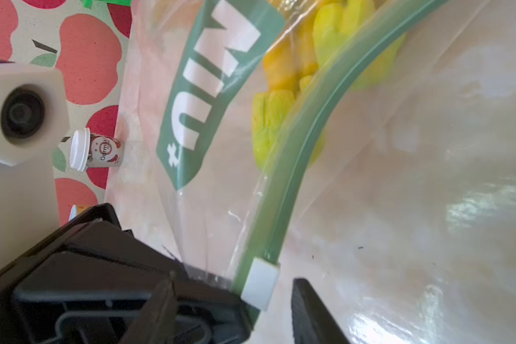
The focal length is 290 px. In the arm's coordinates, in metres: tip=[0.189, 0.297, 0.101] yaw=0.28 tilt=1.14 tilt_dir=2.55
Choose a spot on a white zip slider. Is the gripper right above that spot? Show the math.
White zip slider: at (260, 284)
Going straight down, the gripper lands at: (229, 300)
Offset right in the image: about 0.010 m
Offset up in the image: about 0.005 m
Image right, in the arm's axes = (cos(yaw), sin(yaw)) = (cos(0.28), sin(0.28)) = (0.961, 0.276)
Image up, in the arm's axes = (-sin(yaw), cos(yaw)) = (-0.276, 0.961)
Move = offset right * image right + offset up * image up = 0.010 * (0.961, 0.276) + 0.005 * (-0.276, 0.961) = (0.008, 0.008) m
Target = tip + move = (0.189, 0.297) + (0.008, 0.008) = (0.197, 0.305) m
Distance to move = sqrt(0.008^2 + 0.008^2) = 0.011 m
Lined up (within 0.02 m)? 0.011 < 0.02, so yes
